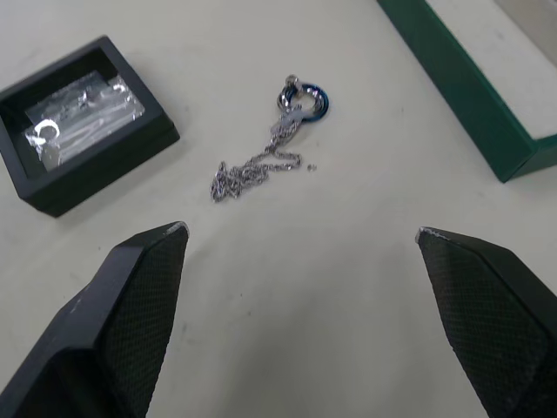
[INFO] the case at (83, 123) z distance from camera: 167 millimetres
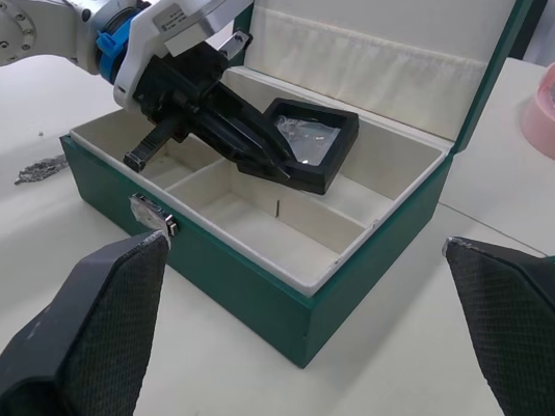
[INFO] pixel (407, 332) z distance from camera: 241 millimetres
